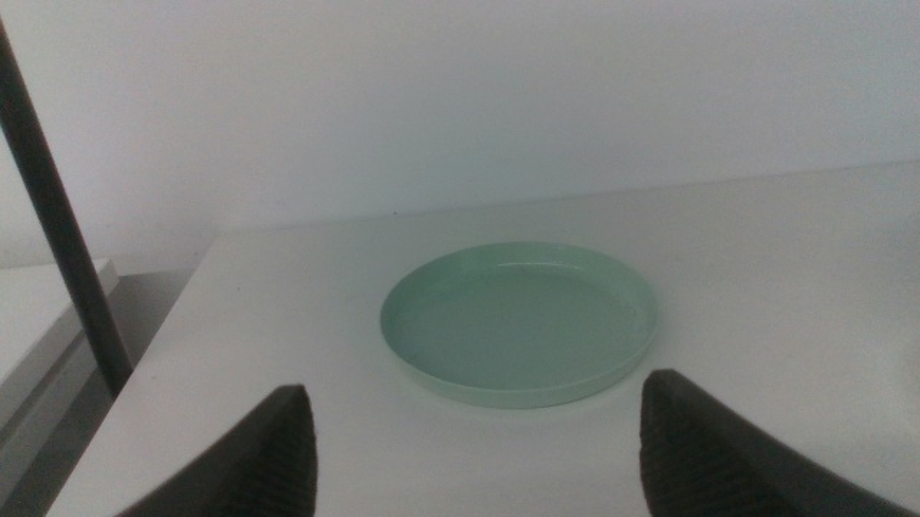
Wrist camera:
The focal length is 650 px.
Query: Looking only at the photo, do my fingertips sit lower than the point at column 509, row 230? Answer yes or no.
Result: yes
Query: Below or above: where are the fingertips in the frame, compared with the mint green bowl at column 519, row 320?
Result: below
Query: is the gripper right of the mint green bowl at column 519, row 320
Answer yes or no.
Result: no
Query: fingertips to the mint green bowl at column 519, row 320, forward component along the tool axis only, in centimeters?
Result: 31.7
